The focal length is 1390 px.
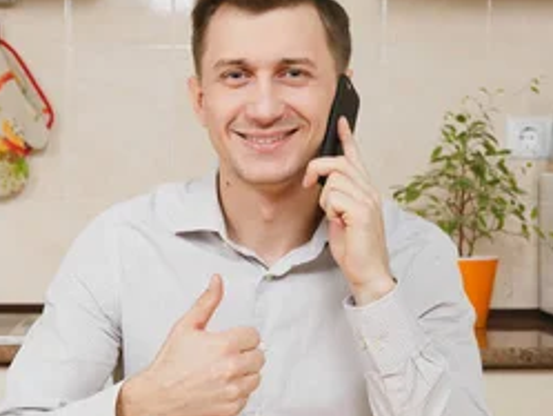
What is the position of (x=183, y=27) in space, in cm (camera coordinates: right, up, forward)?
(-22, 43, 331)

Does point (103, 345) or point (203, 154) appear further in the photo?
point (203, 154)

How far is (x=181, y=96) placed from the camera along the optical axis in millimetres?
3298

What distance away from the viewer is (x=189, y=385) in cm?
156

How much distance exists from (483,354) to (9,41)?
137 cm

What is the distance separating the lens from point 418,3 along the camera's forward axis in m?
3.34

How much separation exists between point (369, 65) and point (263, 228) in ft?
4.73

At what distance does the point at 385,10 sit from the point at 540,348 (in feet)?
3.28

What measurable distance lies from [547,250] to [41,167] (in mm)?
1186

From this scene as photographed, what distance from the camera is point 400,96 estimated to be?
3.35 m

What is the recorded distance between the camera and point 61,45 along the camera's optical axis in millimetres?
3281

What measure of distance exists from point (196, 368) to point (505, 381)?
4.16ft

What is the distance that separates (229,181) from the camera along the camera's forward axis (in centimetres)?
195

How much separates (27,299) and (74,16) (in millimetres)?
679

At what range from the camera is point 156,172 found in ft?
10.8

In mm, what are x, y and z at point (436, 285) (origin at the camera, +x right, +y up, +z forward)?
(215, -105, 1905)

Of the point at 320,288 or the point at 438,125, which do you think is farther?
the point at 438,125

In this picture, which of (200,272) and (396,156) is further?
(396,156)

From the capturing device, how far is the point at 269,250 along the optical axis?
1981mm

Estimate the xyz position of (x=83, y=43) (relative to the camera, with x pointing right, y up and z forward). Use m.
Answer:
(-0.46, 0.39, 3.29)

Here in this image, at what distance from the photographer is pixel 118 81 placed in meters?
3.30
